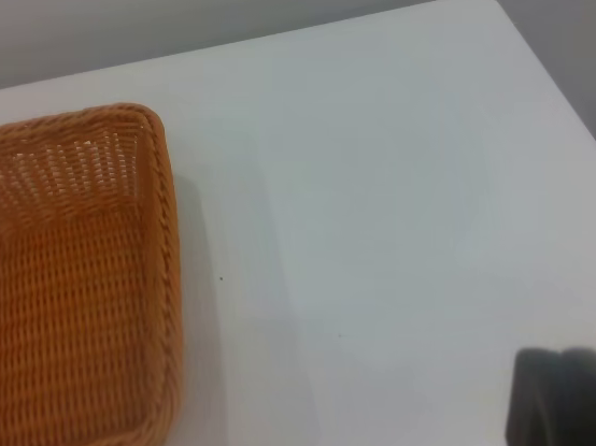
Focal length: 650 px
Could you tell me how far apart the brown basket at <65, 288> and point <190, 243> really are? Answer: The real-world distance between the brown basket at <65, 288> and point <190, 243> is approximately 9.4 cm.
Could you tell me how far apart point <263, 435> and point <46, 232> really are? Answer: The real-world distance between point <263, 435> and point <46, 232> is approximately 23.7 cm.
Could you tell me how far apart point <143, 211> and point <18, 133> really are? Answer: The real-world distance between point <143, 211> and point <18, 133> is approximately 10.3 cm.
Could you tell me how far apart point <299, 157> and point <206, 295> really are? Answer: The real-world distance between point <299, 157> and point <206, 295> is approximately 14.2 cm.
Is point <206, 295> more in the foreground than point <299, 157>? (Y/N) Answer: Y.
